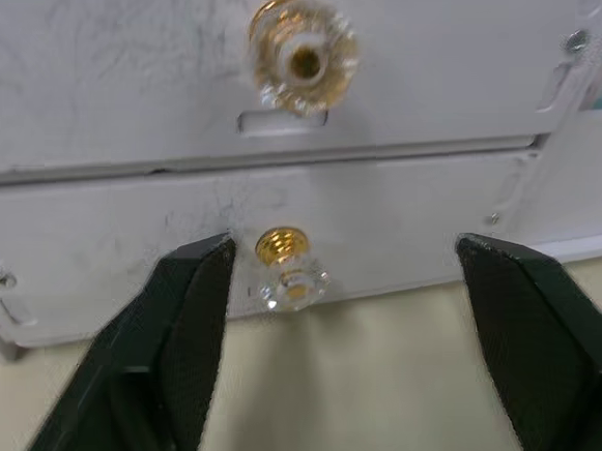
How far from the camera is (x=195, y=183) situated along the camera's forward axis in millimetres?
95

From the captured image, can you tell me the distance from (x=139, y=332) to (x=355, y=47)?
65 mm

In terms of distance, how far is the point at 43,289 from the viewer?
0.351ft

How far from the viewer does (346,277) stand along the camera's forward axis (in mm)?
131

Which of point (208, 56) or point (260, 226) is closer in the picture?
point (208, 56)

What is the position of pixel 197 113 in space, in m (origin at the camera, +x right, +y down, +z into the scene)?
(-0.021, -0.023, 0.084)

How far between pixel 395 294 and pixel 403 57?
0.285 ft

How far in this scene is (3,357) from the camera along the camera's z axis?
0.120 m

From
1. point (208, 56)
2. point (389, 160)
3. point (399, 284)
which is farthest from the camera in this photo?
point (399, 284)

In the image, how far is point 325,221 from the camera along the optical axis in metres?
0.112

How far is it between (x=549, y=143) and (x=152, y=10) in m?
0.107

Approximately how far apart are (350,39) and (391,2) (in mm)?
11

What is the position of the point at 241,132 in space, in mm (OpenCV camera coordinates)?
(-13, -20, 89)

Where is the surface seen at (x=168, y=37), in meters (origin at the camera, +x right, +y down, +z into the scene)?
(-0.024, -0.034, 0.074)

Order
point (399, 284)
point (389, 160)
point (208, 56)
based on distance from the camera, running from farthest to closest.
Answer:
point (399, 284)
point (389, 160)
point (208, 56)

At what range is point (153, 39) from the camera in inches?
2.91

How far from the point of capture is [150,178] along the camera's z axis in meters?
0.092

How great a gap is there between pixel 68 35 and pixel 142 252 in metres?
0.053

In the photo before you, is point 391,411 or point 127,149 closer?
point 127,149

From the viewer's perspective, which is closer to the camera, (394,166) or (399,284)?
(394,166)

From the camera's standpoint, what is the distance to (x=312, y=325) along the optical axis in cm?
13.6

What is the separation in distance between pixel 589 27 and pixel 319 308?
0.355 feet

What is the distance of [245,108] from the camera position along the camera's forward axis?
3.34 inches
